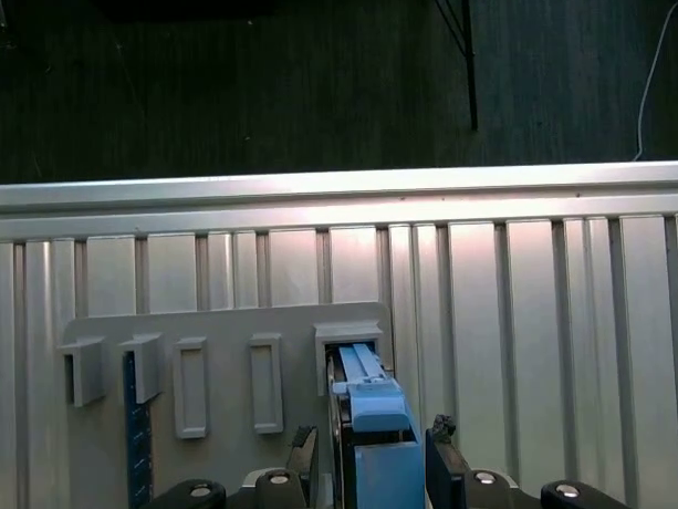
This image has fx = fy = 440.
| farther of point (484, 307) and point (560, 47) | Point (560, 47) |
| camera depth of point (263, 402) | 26.8 cm |
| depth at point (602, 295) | 29.0 cm |
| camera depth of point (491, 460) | 28.2 cm |
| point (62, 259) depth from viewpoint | 28.4 cm |
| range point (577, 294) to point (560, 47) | 113.0 cm |
